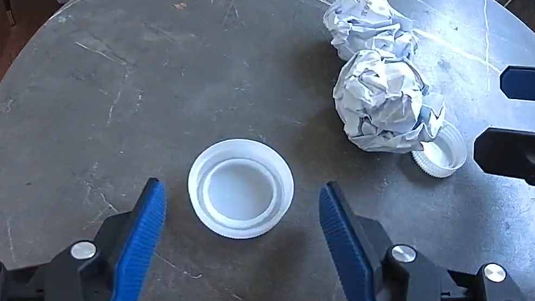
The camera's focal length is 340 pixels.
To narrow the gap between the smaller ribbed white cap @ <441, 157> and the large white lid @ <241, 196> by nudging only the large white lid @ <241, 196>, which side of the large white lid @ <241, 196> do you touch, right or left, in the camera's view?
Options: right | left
left
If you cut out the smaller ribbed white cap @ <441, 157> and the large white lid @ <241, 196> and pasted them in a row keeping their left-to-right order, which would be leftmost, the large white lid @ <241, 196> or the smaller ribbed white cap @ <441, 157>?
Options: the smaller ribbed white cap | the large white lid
the large white lid
